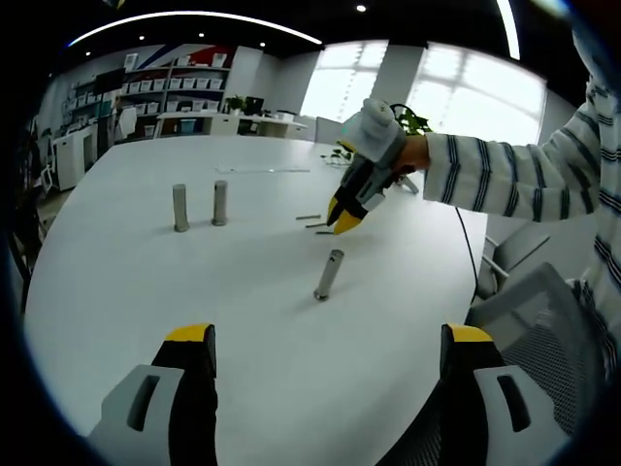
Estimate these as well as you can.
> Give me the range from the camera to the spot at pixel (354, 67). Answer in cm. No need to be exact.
around 260 cm
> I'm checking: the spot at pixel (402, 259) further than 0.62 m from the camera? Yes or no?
no
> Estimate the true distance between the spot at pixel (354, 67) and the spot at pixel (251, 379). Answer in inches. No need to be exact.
around 155 in
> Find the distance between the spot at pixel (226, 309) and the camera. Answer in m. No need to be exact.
around 0.18 m
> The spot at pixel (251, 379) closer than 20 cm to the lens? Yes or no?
yes
